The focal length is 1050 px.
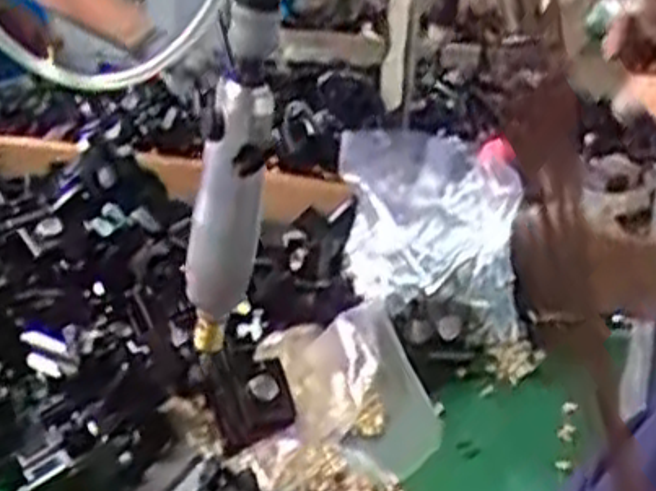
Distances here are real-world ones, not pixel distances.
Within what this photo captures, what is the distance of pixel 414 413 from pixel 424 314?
0.093m

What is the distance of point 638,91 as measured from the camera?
4.697 feet

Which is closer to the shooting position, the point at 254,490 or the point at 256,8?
the point at 256,8

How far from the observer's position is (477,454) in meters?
0.758

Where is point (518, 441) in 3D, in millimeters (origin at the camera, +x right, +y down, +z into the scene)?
(141, 146, 783)

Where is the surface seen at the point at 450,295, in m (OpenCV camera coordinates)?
(0.102, 0.042, 0.890)

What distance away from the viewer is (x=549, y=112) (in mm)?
1897

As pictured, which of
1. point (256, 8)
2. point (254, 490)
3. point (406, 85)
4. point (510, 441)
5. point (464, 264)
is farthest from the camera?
point (406, 85)

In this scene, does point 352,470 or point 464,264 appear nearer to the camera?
point 352,470

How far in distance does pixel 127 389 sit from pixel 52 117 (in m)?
0.612

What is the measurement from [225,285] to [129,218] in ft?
0.806

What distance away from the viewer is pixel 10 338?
0.777 meters

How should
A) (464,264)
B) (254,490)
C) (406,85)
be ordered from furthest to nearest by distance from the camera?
(406,85), (464,264), (254,490)

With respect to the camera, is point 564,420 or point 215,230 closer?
point 215,230

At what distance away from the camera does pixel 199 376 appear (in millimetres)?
730

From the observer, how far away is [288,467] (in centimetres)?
69.5

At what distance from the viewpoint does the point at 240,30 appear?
0.595 metres

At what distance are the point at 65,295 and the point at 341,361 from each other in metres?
0.235

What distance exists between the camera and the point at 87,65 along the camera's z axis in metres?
1.764

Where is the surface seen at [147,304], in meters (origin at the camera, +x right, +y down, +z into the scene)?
(-0.145, 0.048, 0.833)

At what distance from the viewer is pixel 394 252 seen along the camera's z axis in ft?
3.001

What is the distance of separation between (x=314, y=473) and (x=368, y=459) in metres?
0.046

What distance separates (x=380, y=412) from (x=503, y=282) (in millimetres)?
197
